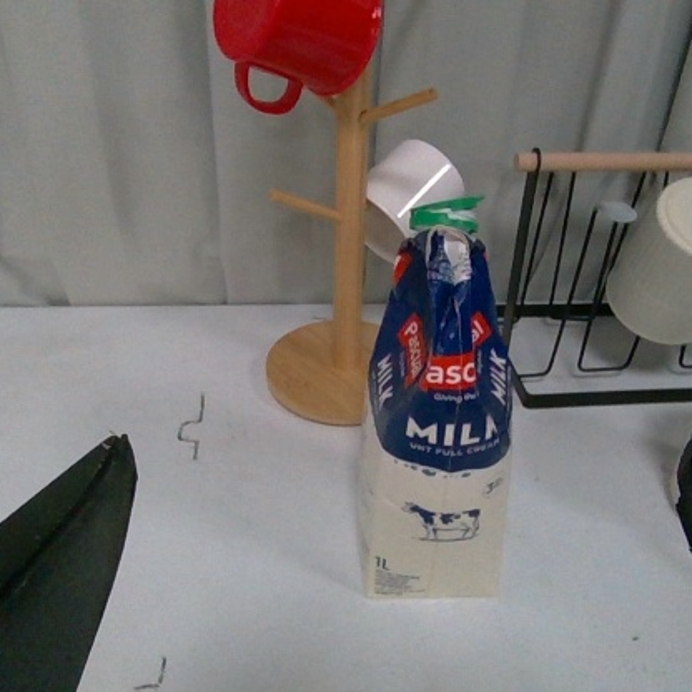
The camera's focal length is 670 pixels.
If the photo were rotated 90 degrees clockwise, would the green cap at pixel [454, 213] appear below or above the cup? Format: JSON
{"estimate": "below"}

Which way do you tap the cup, left or right in this view, to close the gap between it and the green cap at pixel [454, 213]? Format: JSON
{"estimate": "right"}

